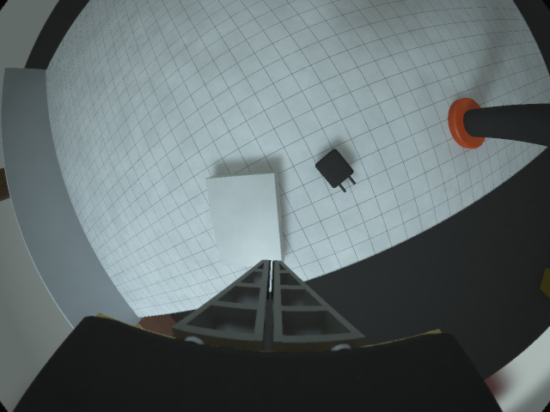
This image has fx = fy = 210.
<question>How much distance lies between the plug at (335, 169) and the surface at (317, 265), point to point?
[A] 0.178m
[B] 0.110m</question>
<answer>A</answer>
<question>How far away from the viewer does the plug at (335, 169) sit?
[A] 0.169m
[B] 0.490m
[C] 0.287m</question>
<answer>C</answer>
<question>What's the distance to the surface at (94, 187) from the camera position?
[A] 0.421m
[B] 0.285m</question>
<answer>A</answer>
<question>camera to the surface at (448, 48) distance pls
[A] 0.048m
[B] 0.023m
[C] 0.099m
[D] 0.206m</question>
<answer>D</answer>
